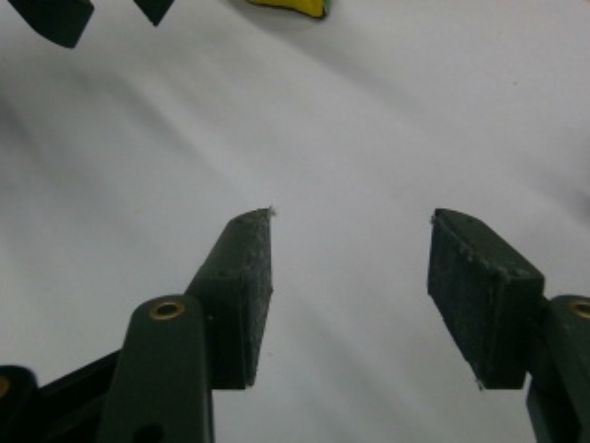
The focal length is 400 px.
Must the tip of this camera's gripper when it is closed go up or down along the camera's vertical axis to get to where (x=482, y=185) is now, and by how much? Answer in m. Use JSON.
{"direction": "up", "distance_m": 0.025}

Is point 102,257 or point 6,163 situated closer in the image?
point 102,257

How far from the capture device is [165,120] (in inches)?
9.79

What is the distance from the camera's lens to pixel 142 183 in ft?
0.723

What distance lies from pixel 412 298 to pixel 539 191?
9.3 centimetres

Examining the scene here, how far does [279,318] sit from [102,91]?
0.658 ft

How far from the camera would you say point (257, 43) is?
29.1cm

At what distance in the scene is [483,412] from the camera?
14.0 cm

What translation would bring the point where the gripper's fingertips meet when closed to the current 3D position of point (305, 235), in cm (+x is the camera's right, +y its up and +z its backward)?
(-1.1, 0.0, -8.1)

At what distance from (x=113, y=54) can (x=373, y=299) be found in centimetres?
25.6

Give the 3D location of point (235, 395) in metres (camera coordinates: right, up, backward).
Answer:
(-0.022, -0.066, -0.154)

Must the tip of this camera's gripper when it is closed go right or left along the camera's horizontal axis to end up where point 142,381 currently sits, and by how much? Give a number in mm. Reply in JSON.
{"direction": "left", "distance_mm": 36}

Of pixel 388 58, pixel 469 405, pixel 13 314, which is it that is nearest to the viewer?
pixel 469 405

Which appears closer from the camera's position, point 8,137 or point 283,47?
point 8,137

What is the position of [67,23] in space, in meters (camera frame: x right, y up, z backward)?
(-0.079, 0.069, -0.144)

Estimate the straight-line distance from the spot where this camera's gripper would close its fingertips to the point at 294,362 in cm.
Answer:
6.9

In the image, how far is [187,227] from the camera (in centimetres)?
20.1

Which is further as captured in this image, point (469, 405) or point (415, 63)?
point (415, 63)

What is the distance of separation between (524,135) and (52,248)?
0.256 meters

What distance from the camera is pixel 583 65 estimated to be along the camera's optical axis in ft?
0.823

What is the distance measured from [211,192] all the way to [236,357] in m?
0.148

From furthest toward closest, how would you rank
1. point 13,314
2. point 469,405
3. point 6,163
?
point 6,163 > point 13,314 > point 469,405

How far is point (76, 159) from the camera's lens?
235 millimetres

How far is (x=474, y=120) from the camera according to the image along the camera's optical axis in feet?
0.750

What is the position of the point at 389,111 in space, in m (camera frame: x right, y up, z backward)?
(0.058, 0.066, -0.238)

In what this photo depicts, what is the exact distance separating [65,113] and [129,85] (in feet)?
0.141

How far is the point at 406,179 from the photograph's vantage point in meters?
0.207
